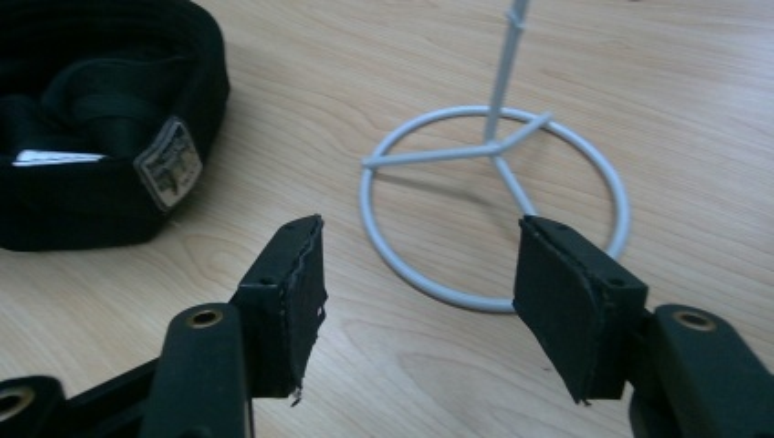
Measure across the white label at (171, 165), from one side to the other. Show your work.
Real size ~ 2.7 cm
Edges: (152, 146), (192, 186)
Size in pixels = sqrt((192 - 152)**2 + (186 - 146)**2) = 57 px
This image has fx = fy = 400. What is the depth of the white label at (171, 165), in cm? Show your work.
Distance from the camera = focal length * real size / size in pixels = 400 * 2.7 / 57 = 18.9 cm
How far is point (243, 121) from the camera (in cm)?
25.7
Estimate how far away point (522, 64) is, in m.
0.281
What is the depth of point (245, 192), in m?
0.220
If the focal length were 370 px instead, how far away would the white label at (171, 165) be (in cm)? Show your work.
Distance from the camera = focal length * real size / size in pixels = 370 * 2.7 / 57 = 17.5 cm
